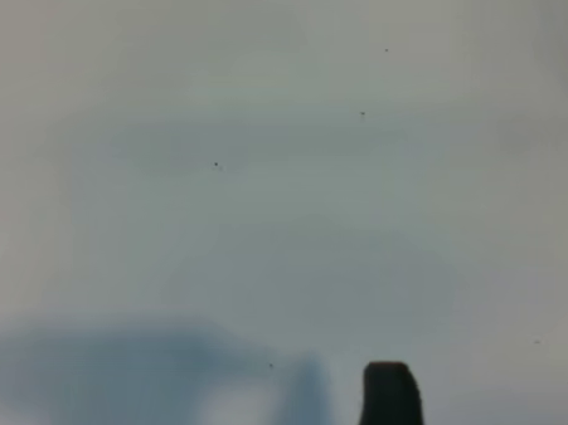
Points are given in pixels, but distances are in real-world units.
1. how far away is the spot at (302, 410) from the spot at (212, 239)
3.8 in
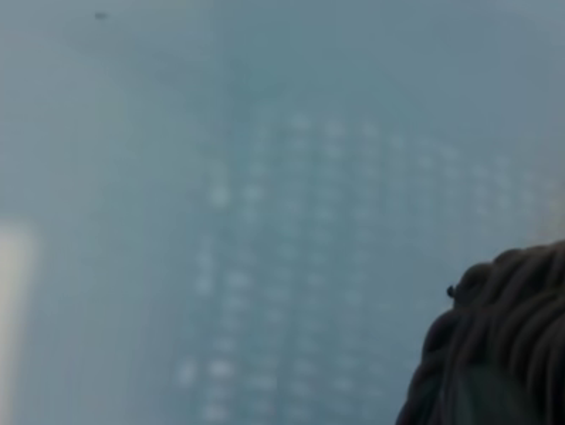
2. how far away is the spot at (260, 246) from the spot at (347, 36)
2.9 in
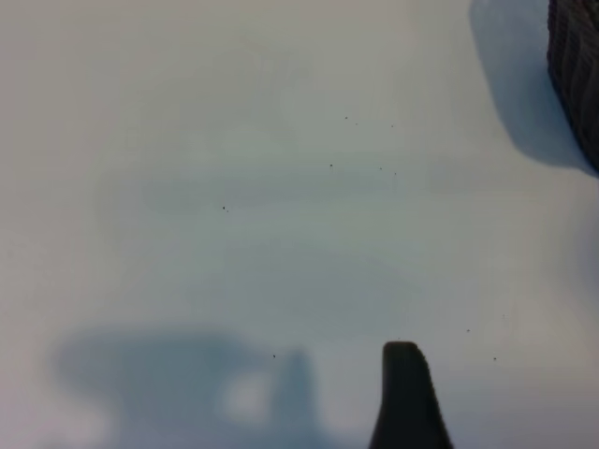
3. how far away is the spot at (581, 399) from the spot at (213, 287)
9.0 in
